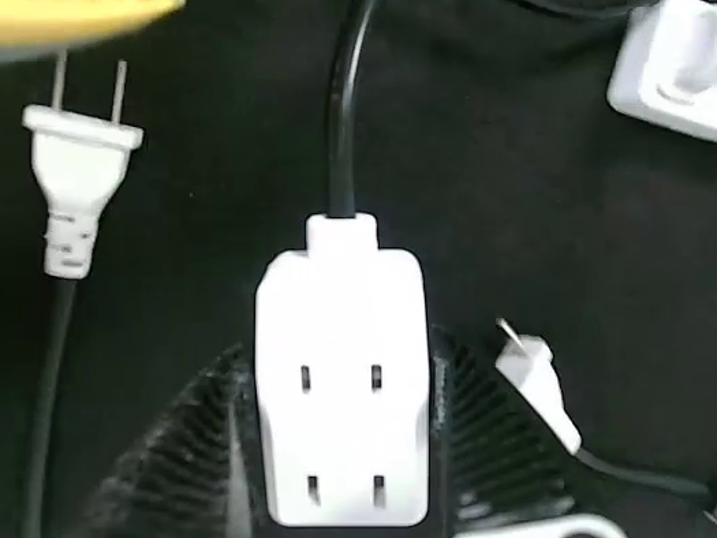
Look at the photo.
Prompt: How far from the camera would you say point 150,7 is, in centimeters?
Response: Approximately 9.9 cm.

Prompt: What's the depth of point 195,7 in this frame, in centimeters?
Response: Close to 15.4 cm.

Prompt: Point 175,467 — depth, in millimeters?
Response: About 93 mm.

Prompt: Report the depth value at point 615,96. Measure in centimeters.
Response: It's roughly 17.5 cm from the lens.

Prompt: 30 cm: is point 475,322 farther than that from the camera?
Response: No.

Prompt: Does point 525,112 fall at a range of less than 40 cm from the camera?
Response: Yes.

